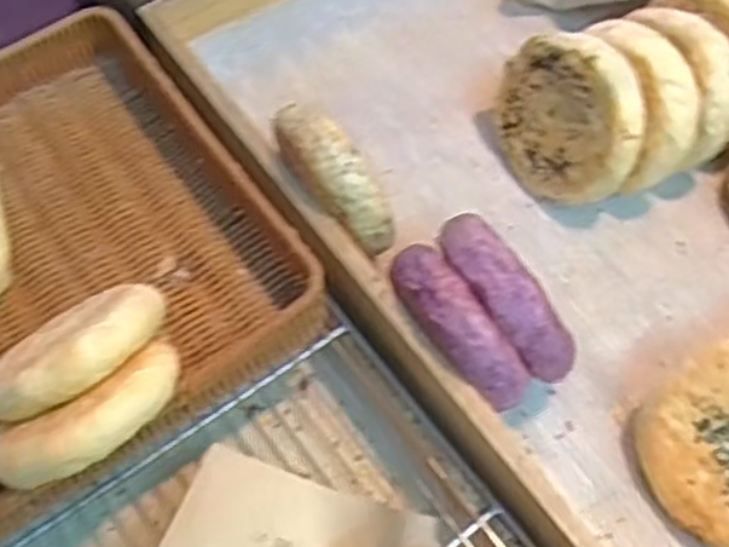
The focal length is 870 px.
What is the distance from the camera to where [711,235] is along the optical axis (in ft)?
2.119

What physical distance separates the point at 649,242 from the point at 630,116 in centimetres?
10.5

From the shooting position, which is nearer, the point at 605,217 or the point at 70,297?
the point at 70,297

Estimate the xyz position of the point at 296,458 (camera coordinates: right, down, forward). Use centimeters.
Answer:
(-4.3, 11.8, 55.5)

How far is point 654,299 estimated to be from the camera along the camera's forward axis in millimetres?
620

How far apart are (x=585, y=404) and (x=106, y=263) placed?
1.091 ft

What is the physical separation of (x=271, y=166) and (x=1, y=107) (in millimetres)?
217

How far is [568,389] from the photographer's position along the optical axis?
1.914 feet

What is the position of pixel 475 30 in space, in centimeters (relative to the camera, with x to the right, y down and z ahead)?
(9.6, -20.9, 75.0)

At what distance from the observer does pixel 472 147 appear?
687 millimetres

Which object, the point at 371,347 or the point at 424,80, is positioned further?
the point at 424,80

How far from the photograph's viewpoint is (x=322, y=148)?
1.789 feet

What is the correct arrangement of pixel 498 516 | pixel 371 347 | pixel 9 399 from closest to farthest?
1. pixel 9 399
2. pixel 498 516
3. pixel 371 347

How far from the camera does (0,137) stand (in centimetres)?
62.4

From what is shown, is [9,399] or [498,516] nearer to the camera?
[9,399]

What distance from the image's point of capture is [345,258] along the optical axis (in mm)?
548

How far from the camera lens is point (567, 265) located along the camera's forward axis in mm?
632

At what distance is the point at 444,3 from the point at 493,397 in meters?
0.408

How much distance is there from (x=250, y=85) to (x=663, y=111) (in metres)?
0.332

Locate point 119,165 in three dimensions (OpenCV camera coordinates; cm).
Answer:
(-17.6, -7.8, 61.9)

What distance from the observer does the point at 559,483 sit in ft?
1.820

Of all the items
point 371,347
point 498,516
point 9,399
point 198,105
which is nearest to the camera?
point 9,399

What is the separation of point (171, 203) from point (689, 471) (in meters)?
0.377
